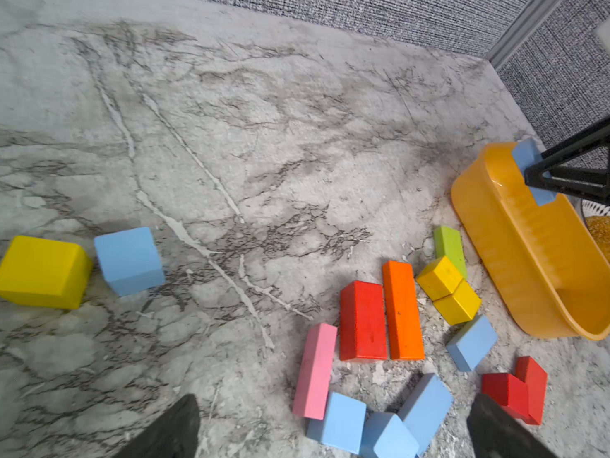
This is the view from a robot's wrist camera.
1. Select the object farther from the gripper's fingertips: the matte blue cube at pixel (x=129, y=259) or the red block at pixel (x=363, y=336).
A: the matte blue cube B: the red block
A: the matte blue cube
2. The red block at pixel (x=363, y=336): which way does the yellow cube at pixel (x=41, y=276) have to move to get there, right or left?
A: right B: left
A: right
